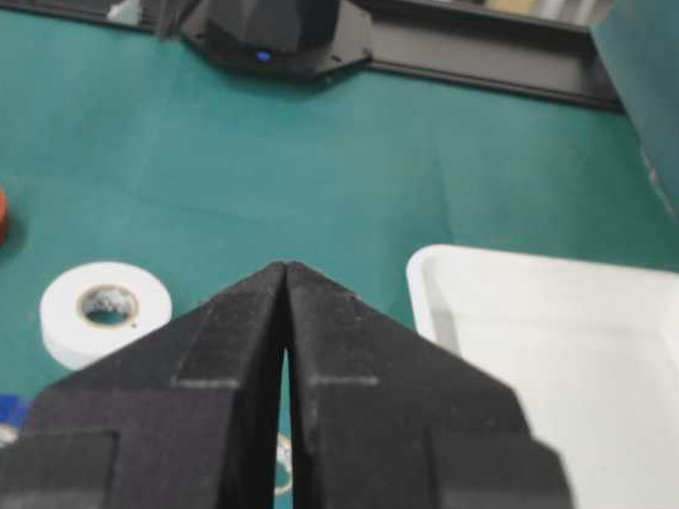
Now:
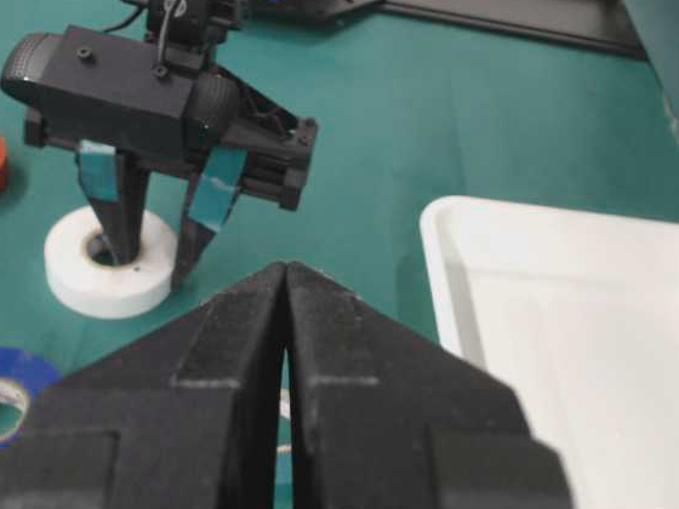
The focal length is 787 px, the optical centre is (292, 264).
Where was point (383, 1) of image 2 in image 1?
[370, 60]
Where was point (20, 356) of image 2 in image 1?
[18, 403]
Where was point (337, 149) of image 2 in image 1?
[326, 201]
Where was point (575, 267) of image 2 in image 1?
[558, 313]
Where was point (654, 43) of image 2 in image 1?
[630, 97]
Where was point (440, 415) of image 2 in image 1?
on the gripper
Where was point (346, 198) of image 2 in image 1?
[335, 248]
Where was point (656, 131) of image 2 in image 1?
[635, 182]
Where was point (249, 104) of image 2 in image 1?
moved
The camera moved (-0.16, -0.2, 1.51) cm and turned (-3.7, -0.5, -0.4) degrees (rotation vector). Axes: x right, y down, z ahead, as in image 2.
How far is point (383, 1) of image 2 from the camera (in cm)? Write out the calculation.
Match in image 1: (370, 60)
Lens distortion: small
With the camera's turn undone = (370, 60) rotated by (3.7, 0.5, 0.4) degrees = (380, 5)
Parallax in y = 5 - 1 = 4 px, too small to triangulate
Depth by eye ≈ 72.9 cm
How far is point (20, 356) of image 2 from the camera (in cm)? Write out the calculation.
Match in image 1: (18, 403)
Lens distortion: small
With the camera's turn undone = (18, 403) rotated by (3.7, 0.5, 0.4) degrees = (27, 349)
Parallax in x = 27 - 20 = 7 px, too small to triangulate
Depth by eye ≈ 39.1 cm
